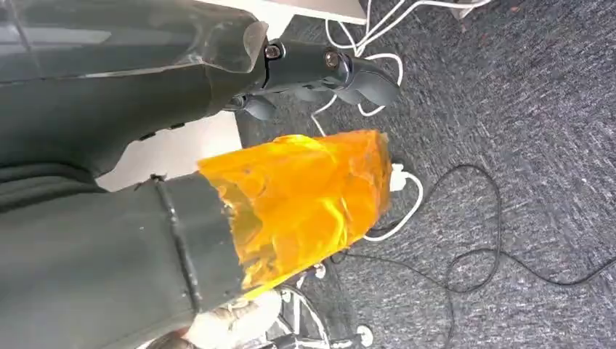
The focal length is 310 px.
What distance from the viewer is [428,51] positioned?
2.050ft

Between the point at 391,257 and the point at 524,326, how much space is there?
268 millimetres

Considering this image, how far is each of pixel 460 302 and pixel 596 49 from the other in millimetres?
457

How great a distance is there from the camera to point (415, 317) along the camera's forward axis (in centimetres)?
65.3

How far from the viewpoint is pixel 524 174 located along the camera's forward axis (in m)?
0.50

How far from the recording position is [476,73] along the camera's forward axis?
1.825 ft

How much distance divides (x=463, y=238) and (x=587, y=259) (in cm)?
17.8

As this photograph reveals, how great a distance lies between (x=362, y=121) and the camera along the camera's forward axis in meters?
0.76

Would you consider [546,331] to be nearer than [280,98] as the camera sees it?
Yes

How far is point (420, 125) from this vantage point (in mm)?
644

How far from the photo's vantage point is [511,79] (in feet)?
1.68

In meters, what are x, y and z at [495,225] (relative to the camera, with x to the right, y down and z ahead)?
(0.315, 0.086, 0.536)

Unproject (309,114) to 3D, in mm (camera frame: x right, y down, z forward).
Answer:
(-12, -181, 913)

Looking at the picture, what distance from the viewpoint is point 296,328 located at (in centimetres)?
84.4

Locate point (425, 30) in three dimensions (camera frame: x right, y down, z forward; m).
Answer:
(0.229, -0.297, 0.632)

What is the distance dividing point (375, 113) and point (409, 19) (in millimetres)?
209

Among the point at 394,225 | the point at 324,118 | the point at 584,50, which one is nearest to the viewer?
the point at 584,50

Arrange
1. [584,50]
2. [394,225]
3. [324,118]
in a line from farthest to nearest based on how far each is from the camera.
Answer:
[324,118], [394,225], [584,50]

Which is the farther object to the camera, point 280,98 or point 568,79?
point 280,98

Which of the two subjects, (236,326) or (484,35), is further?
(236,326)

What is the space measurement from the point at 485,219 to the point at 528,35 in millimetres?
310

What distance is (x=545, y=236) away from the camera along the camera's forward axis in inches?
18.93

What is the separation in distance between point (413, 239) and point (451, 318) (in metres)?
0.16
